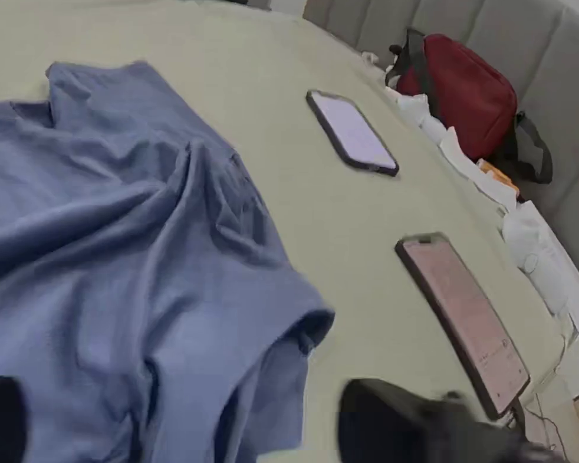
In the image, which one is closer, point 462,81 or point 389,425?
point 389,425

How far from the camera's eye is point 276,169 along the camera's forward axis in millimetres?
295

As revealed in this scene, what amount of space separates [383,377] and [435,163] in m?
0.345

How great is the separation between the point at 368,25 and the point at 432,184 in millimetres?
605

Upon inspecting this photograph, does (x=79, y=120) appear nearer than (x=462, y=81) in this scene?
Yes

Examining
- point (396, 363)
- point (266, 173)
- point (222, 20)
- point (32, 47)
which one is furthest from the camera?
point (222, 20)

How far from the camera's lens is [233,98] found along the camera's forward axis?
367mm

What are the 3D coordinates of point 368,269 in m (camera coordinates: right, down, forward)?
(0.060, 0.028, 0.252)

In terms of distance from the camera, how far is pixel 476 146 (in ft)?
1.659

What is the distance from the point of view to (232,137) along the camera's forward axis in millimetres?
305

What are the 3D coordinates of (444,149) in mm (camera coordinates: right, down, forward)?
(239, -116, 472)

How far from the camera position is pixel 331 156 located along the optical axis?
0.351 m

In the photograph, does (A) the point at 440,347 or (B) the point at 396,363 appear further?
(A) the point at 440,347

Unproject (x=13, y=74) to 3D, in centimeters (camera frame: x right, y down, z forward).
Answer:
(-30.3, -18.8, 26.2)

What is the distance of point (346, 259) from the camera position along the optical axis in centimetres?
25.0

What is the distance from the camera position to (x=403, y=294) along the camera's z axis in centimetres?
24.9

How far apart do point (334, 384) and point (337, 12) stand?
996mm

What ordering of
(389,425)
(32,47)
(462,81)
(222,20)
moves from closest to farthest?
(389,425)
(32,47)
(462,81)
(222,20)

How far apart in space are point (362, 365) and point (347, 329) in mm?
25

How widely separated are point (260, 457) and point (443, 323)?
0.171m

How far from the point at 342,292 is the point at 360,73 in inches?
22.38

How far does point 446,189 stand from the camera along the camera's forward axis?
0.405 metres

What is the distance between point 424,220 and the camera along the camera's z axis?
0.332 metres
